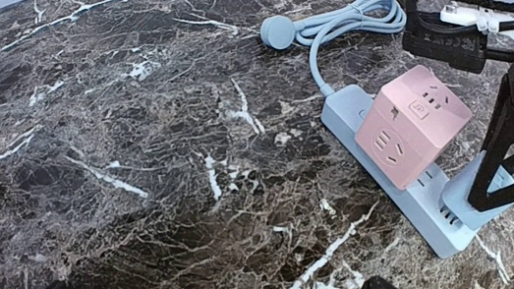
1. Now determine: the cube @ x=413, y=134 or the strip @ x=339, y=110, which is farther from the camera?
strip
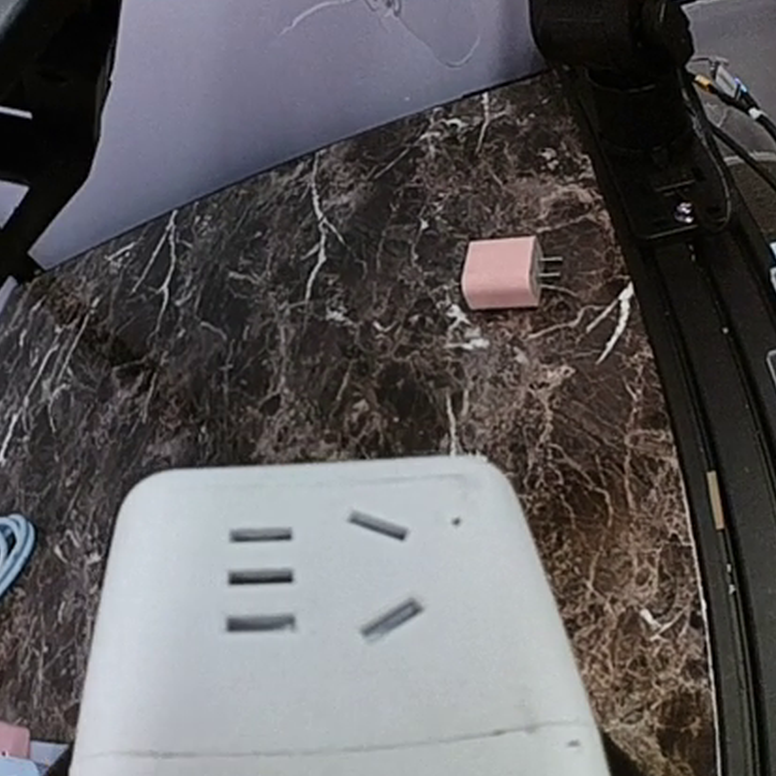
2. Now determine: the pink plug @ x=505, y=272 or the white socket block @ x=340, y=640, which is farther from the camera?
pink plug
